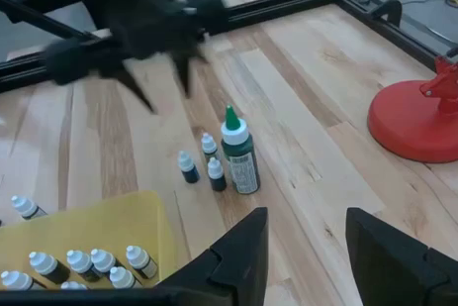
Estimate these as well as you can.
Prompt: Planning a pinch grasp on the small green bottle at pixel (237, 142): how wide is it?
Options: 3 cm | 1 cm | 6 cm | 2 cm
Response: 3 cm

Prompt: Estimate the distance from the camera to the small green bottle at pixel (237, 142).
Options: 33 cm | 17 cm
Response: 33 cm

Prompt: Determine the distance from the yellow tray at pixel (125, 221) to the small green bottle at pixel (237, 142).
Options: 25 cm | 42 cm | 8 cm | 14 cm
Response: 14 cm

